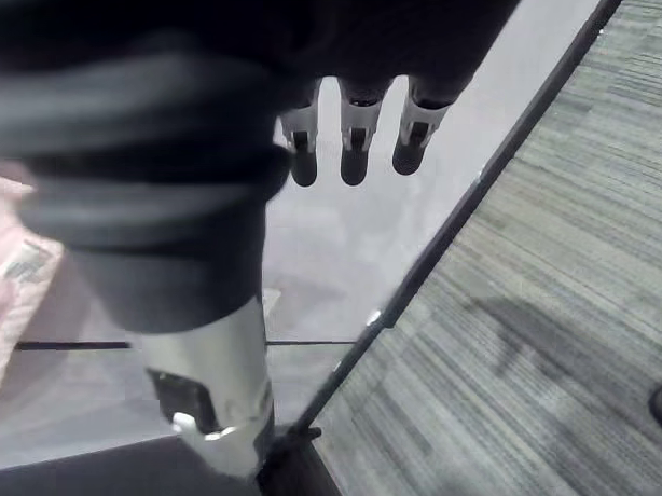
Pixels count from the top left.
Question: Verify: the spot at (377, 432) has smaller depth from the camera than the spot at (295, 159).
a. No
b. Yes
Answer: a

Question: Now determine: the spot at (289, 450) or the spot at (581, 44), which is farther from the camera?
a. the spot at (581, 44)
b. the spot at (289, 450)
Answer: b

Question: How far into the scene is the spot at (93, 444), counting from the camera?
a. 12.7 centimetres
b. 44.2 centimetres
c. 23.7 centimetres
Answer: b

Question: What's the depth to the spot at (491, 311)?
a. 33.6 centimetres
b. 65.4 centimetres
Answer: b

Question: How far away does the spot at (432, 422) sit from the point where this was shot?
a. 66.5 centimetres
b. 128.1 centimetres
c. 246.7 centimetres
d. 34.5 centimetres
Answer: a

